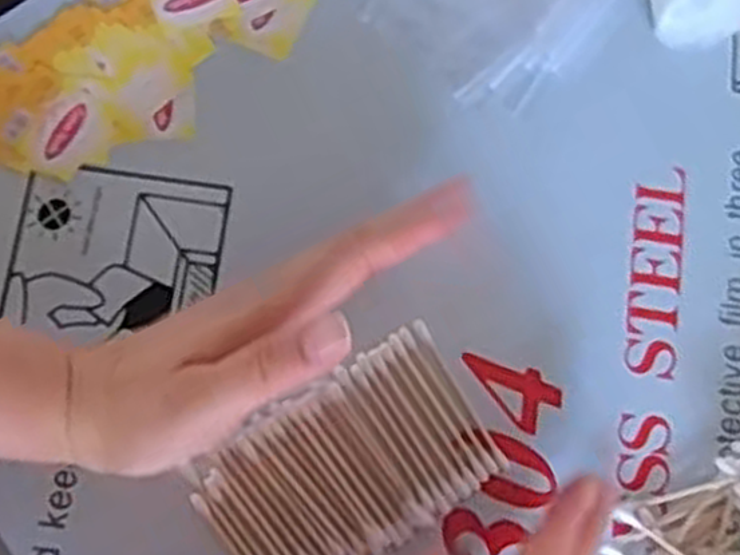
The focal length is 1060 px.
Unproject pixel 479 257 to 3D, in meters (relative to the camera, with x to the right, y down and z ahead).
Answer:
(0.049, -0.010, 0.471)

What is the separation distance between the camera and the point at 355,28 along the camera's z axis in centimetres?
48.8

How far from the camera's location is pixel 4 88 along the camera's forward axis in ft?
1.56

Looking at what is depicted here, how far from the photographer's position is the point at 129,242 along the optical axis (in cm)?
47.1

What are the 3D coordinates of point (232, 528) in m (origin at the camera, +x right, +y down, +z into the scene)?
(-0.056, 0.102, 0.446)

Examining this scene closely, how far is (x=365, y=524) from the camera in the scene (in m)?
0.45

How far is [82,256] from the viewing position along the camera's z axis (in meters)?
0.47

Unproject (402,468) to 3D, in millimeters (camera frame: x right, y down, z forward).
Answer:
(14, 79, 450)

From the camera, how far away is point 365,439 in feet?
1.48

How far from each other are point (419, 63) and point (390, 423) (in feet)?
0.54

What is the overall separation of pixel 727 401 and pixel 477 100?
17.2cm

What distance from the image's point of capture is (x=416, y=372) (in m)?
0.46

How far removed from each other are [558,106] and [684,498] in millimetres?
179

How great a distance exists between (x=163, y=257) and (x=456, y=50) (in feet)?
0.54

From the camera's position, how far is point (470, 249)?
0.47 m

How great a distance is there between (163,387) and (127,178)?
0.452 ft

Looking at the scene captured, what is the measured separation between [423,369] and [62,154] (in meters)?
0.19

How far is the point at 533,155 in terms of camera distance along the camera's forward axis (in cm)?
48.0
